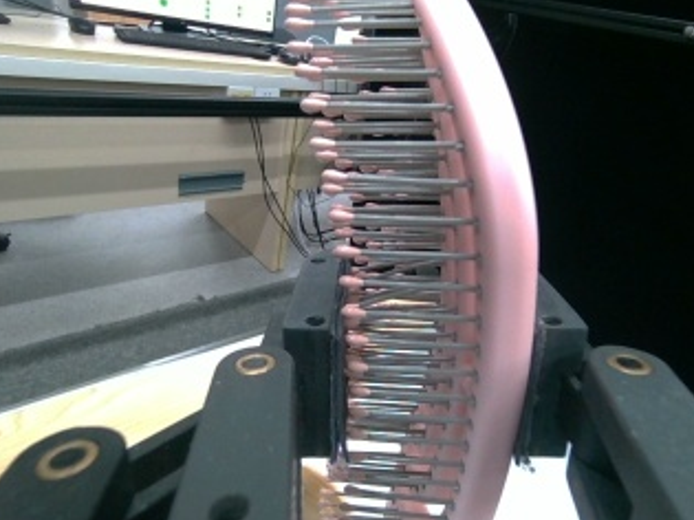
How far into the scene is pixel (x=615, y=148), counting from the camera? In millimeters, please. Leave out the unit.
1100
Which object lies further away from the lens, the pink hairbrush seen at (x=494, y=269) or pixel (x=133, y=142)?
pixel (x=133, y=142)
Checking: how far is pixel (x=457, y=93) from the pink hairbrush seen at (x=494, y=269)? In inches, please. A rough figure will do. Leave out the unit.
1
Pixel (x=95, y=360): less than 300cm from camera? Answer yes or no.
yes
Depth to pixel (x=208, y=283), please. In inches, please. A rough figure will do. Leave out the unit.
66
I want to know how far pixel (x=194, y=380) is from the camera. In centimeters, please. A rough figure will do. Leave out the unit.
46
